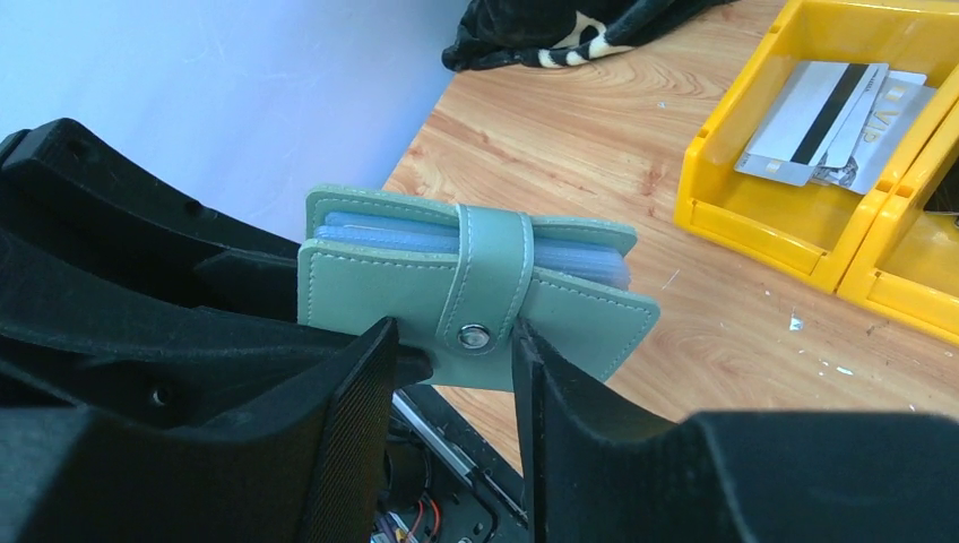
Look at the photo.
The distance between the lens and the yellow bin at x=900, y=282 is 0.286 m.
Lining my fingers up with the yellow bin at x=900, y=282 takes a sideways move of 0.258 m right.
